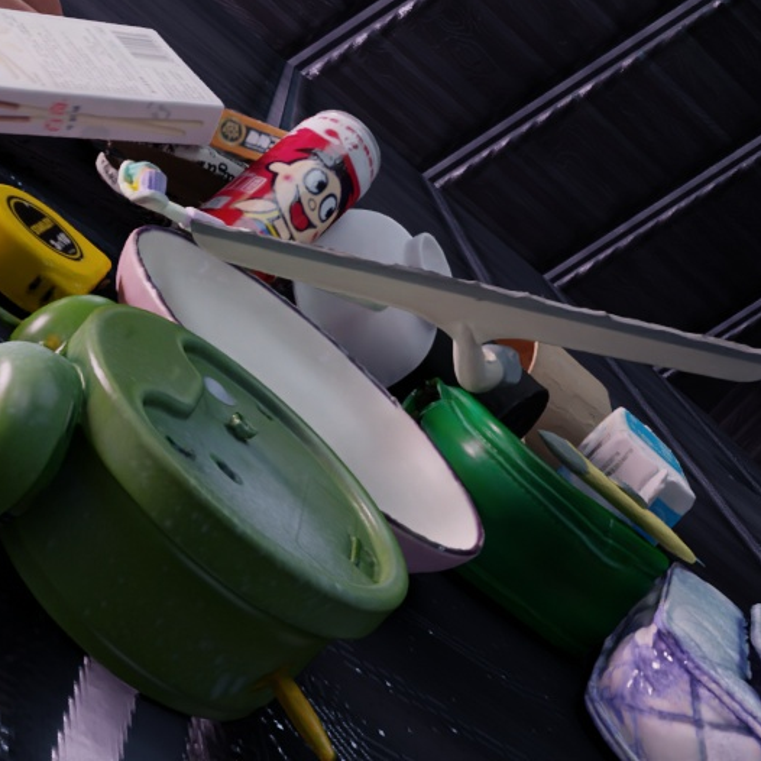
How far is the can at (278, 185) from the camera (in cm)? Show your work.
Edges: (231, 227), (359, 118)
True size ≈ 8.8 cm
Apparent size = sqrt((359 - 231)^2 + (227 - 118)^2) = 168 px
Focal length ≈ 1330 px
Depth = focal length * true size / apparent size = 1330 * 8.8 / 168 = 69.7 cm
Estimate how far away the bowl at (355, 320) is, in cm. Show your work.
Edges: (316, 241), (432, 346)
True size ≈ 8.9 cm
Apparent size = sqrt((432 - 316)^2 + (346 - 241)^2) = 156 px
Depth = focal length * true size / apparent size = 1330 * 8.9 / 156 = 75.9 cm
